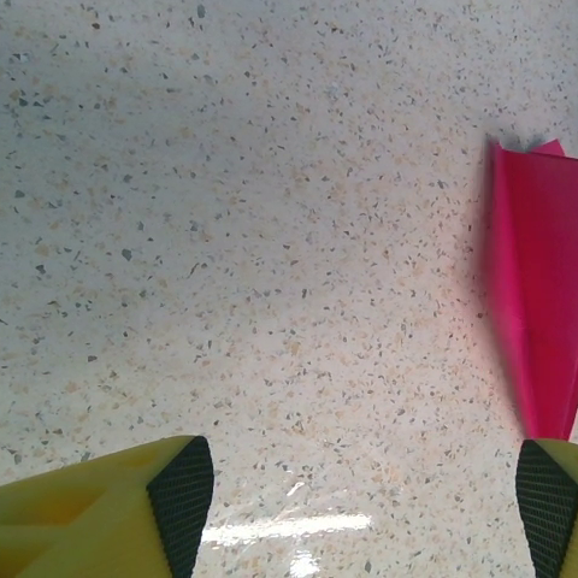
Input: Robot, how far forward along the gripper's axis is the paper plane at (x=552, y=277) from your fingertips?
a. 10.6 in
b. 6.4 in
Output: b.
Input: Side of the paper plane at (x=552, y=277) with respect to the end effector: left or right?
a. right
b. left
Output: a.
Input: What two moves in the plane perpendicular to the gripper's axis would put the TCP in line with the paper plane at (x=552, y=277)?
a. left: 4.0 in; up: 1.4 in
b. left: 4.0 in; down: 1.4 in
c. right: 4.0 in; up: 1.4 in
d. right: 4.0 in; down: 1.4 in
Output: d.
